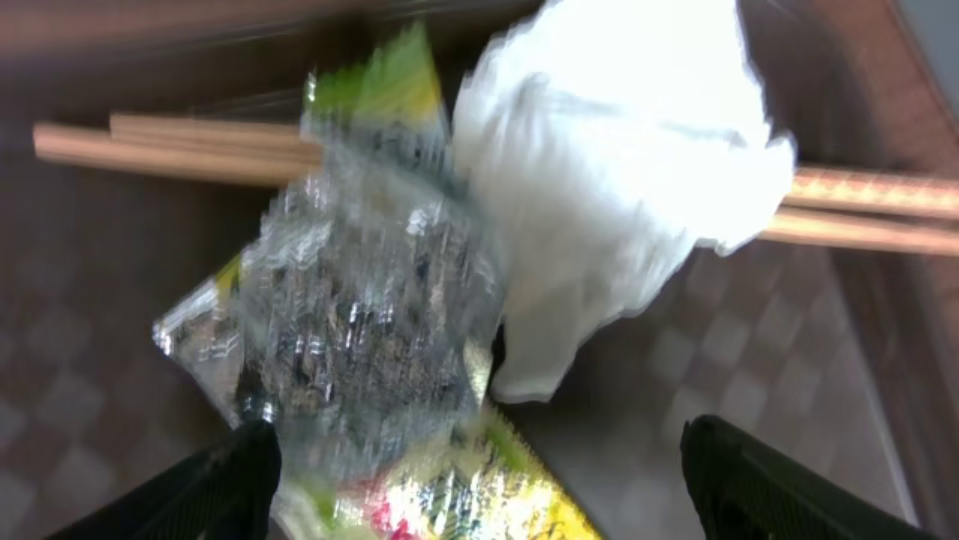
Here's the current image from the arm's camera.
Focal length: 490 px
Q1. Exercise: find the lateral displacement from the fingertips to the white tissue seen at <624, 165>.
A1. Should be 29 millimetres right.

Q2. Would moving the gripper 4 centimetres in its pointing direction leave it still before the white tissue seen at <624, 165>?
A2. no

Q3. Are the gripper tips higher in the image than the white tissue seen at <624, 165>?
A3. No.

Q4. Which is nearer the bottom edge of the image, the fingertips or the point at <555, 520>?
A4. The point at <555, 520> is closer to the bottom edge than the fingertips.

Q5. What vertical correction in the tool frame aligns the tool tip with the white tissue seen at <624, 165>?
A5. Shift 48 millimetres up.

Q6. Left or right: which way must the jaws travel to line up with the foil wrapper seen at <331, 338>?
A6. Pretty sure it's left.

